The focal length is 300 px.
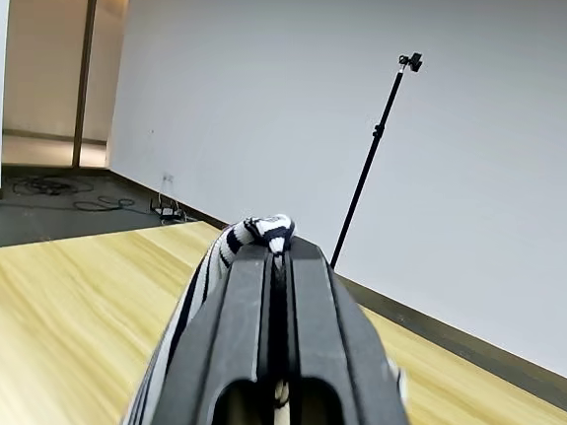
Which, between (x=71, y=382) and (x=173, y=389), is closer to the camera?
(x=173, y=389)

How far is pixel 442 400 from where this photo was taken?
1.885 ft

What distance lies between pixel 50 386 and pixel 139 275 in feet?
1.028

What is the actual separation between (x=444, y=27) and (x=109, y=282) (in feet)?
6.778

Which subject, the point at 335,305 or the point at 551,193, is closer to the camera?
the point at 335,305

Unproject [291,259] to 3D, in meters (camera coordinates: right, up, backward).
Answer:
(0.002, -0.012, -0.078)

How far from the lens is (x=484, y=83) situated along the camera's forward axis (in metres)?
1.662

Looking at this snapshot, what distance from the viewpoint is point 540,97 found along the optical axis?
5.080 feet

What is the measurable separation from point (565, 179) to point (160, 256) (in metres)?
1.938

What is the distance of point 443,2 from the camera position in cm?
172.3

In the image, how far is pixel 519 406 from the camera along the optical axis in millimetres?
616

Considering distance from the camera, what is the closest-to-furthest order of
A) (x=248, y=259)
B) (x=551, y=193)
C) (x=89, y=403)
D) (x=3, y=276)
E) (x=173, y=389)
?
1. (x=173, y=389)
2. (x=248, y=259)
3. (x=89, y=403)
4. (x=3, y=276)
5. (x=551, y=193)

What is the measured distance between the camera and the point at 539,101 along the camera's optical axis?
5.090 feet

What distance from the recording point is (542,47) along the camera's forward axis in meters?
1.525

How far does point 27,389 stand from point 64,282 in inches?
10.33

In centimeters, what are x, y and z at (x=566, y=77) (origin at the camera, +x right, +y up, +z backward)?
(141.0, 67.3, -148.9)

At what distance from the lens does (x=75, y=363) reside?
0.440m

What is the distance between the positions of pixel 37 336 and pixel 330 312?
59.3 centimetres

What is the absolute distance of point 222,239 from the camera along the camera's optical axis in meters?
0.107

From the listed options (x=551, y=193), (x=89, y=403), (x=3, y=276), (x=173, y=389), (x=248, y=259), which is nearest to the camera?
(x=173, y=389)

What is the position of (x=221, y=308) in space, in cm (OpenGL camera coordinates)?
(-1.4, -2.1, -6.4)

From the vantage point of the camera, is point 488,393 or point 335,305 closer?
point 335,305

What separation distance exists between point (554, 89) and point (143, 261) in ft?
6.656
